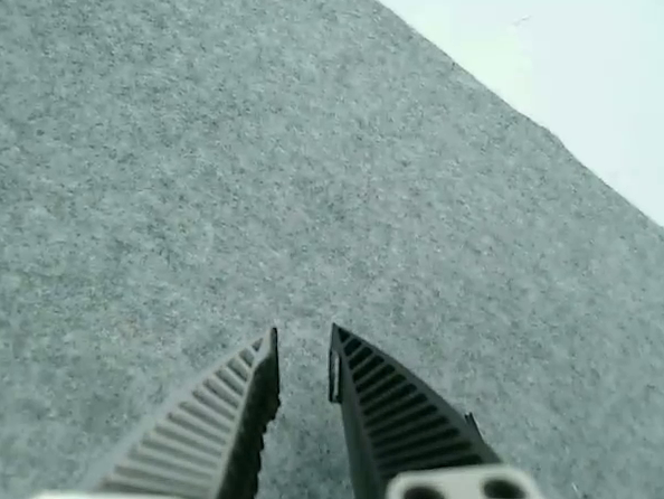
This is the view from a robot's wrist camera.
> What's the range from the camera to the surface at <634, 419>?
10.5 inches
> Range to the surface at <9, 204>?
8.3 inches
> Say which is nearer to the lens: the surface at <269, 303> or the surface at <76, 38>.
The surface at <269, 303>
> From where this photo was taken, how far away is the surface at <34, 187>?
8.6 inches
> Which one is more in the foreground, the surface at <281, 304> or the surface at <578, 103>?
The surface at <281, 304>
